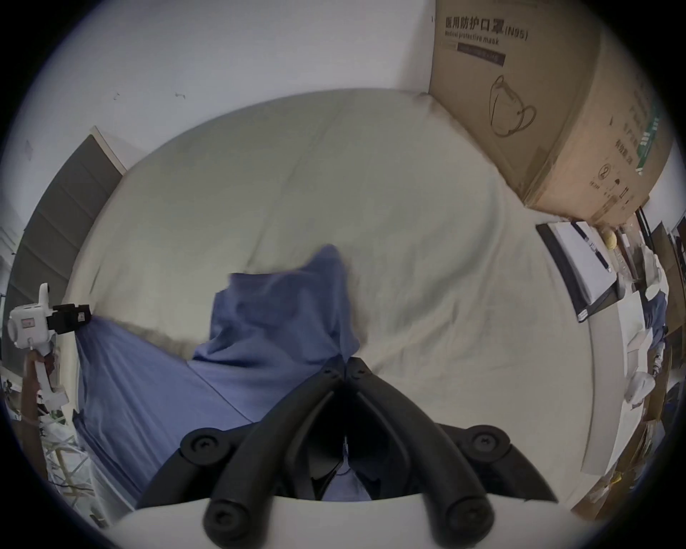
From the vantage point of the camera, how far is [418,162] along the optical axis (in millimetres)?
273

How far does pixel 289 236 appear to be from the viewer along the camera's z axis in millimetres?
222

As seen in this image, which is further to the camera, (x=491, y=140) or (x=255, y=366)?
(x=491, y=140)

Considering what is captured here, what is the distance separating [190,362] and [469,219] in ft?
1.196

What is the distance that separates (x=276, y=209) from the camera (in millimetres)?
242

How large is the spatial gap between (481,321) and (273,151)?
0.404 meters

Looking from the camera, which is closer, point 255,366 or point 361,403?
point 361,403

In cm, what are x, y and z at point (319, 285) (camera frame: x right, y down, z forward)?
(-2.1, 1.0, 19.0)

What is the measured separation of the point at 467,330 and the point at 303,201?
0.775 feet

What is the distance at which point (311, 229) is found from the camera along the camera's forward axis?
0.224 meters

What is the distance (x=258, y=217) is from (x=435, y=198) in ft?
0.754

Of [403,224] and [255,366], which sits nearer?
[255,366]

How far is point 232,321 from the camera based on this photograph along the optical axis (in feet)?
0.587

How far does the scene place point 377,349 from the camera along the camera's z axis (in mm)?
167

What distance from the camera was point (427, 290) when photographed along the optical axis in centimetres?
18.6

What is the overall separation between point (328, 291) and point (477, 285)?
155 mm

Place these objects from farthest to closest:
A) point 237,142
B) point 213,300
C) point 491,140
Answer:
point 237,142
point 491,140
point 213,300

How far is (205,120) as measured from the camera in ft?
1.718

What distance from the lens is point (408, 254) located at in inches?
8.00

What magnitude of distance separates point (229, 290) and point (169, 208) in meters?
0.274

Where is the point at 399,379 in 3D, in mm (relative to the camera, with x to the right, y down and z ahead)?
(49, 89, 154)

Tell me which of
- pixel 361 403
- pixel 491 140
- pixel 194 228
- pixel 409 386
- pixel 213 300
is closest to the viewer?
pixel 361 403

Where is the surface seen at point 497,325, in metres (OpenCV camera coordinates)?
(0.158, 0.051, 0.165)
